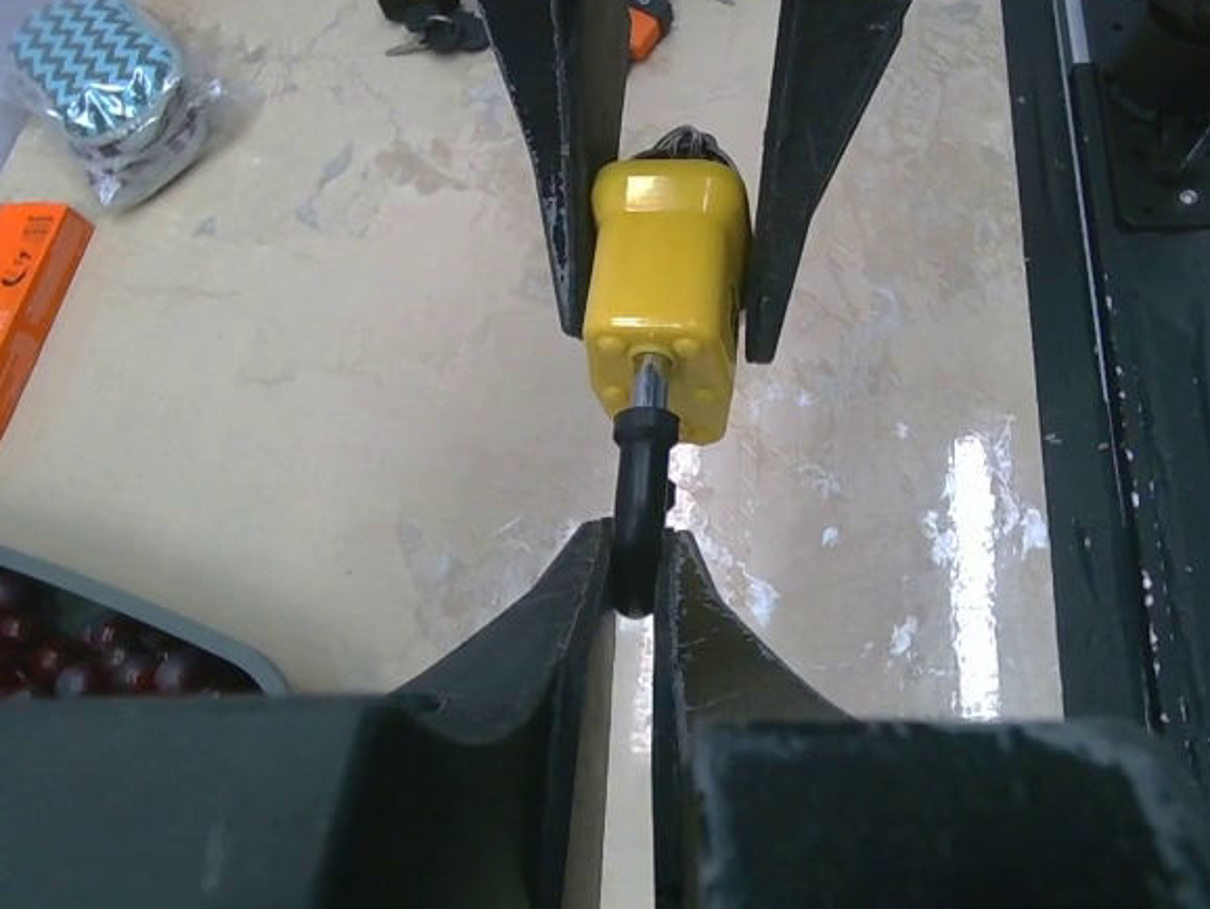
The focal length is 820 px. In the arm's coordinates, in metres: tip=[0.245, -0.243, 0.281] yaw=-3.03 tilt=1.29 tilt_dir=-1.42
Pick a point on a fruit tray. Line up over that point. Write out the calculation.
Fruit tray: at (76, 637)
Spot straight below the gripper: (638, 547)
Gap right in the image ≈ -0.336 m
Gap up in the image ≈ 0.034 m, ignoring height (the point only appears below the landing spot because of the viewpoint)
Image right, in the arm's axes = (cos(yaw), sin(yaw)) = (cos(-3.03), sin(-3.03)) = (-0.994, -0.111)
Image up, in the arm's axes = (-sin(yaw), cos(yaw)) = (0.111, -0.994)
Move = gap right × image right + gap up × image up = -0.336 × (-0.994, -0.111) + 0.034 × (0.111, -0.994) = (0.338, 0.004) m
New position = tip + move = (0.245, -0.243) + (0.338, 0.004) = (0.583, -0.239) m
Length of the move = √(0.338² + 0.004²) = 0.338 m
Lined up before moving (within 0.02 m)? 0.338 ≥ 0.02, so no
